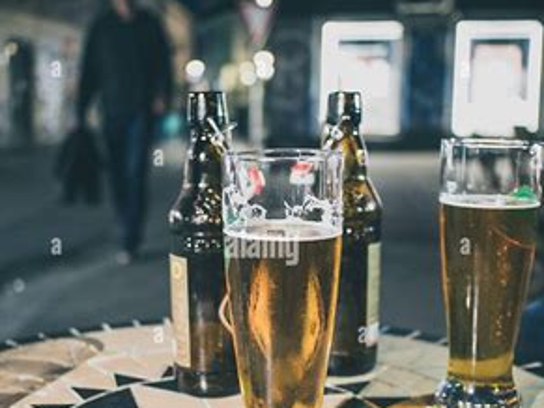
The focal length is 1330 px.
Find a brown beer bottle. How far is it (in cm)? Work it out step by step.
Position in the image: (200, 253)
Edge pixels: (200, 92), (200, 392)
Span in pixels = 392 - 92 = 300 px
Physical span ≈ 23.1 cm
Depth = focal length * physical span / span in pixels = 1330 * 23.1 / 300 = 102.4 cm
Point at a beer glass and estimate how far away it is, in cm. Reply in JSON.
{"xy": [283, 311], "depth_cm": 85.3}
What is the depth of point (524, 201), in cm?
98.2
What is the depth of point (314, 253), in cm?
85.4
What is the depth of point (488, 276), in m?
0.98
